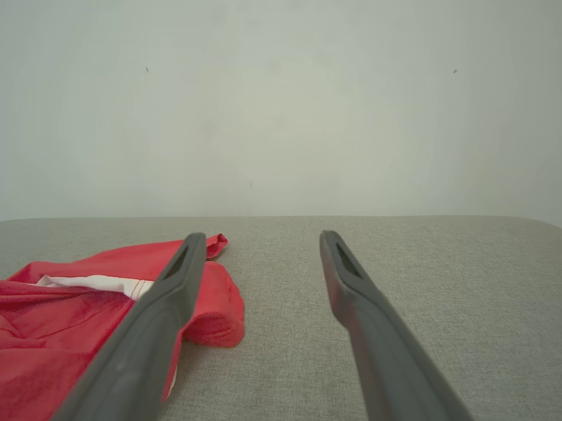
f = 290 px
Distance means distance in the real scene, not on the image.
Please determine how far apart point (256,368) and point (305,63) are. 496 mm
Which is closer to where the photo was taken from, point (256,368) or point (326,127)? point (256,368)
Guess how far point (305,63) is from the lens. 521 mm
